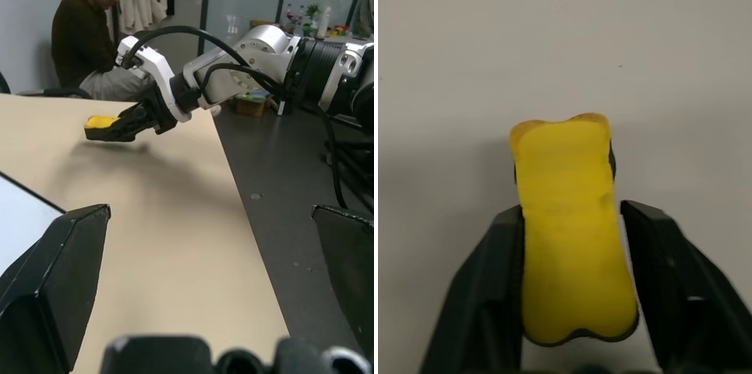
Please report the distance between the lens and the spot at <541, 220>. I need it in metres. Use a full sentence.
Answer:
The spot at <541, 220> appears at a camera distance of 0.087 m.
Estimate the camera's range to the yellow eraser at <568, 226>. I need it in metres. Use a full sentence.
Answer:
Seen from the camera, the yellow eraser at <568, 226> lies at a depth of 0.085 m.
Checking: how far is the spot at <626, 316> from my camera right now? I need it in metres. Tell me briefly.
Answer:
The spot at <626, 316> is at a depth of 0.078 m.
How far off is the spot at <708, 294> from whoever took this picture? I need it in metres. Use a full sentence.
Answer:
Along the camera's viewing axis, the spot at <708, 294> is 0.065 m out.
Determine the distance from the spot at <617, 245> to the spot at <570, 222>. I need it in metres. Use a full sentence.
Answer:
From the spot at <617, 245> to the spot at <570, 222> it is 0.014 m.
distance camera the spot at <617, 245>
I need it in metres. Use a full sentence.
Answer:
The picture puts the spot at <617, 245> at a depth of 0.086 m.
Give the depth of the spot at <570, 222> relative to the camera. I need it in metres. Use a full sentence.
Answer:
The distance between the lens and the spot at <570, 222> is 0.086 m.
